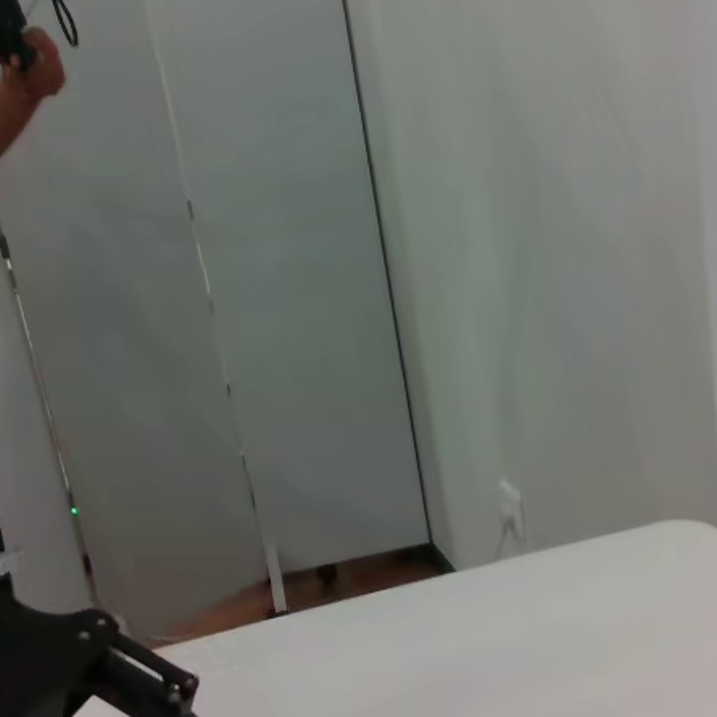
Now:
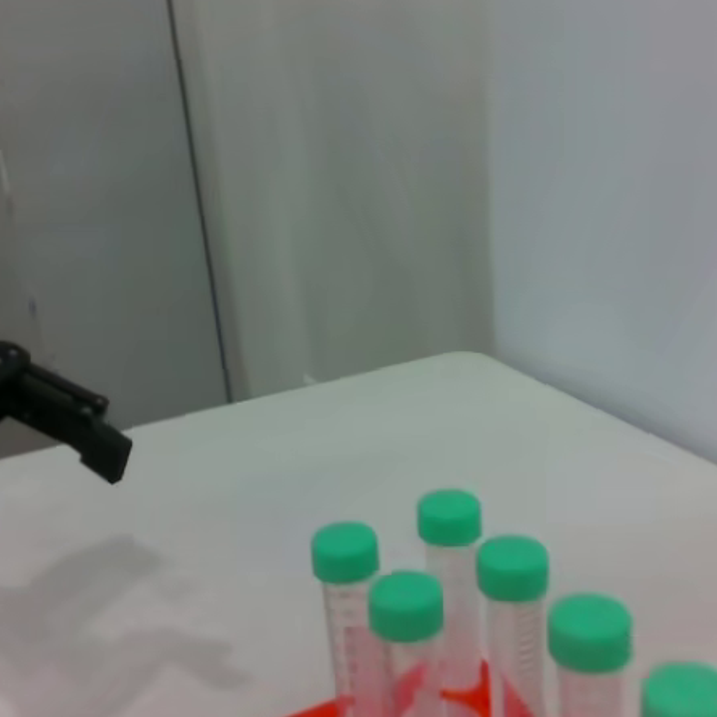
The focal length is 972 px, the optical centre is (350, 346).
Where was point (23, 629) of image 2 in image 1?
out of view
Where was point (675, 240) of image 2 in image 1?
out of view
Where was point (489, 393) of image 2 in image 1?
[716, 593]
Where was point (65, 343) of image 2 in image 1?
[259, 449]
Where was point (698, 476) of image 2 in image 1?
out of view
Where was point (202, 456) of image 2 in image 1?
[381, 665]
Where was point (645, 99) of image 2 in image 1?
out of view
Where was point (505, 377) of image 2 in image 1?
out of view
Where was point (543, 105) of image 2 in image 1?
out of view
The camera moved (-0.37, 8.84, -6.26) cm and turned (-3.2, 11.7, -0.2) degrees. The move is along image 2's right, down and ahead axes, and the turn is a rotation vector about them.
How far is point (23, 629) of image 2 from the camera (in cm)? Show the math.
In image 1: out of view, so can't triangulate
Depth by eye: about 49.2 cm
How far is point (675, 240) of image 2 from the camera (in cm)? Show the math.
In image 1: out of view, so can't triangulate
Depth by eye: about 61.9 cm
